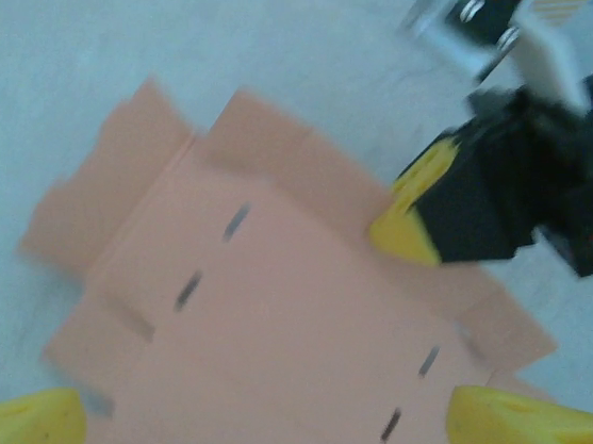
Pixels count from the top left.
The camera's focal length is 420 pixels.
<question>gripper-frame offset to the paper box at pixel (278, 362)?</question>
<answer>9 mm right, 85 mm down, 114 mm forward</answer>
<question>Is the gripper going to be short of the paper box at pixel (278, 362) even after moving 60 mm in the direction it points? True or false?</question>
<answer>true</answer>
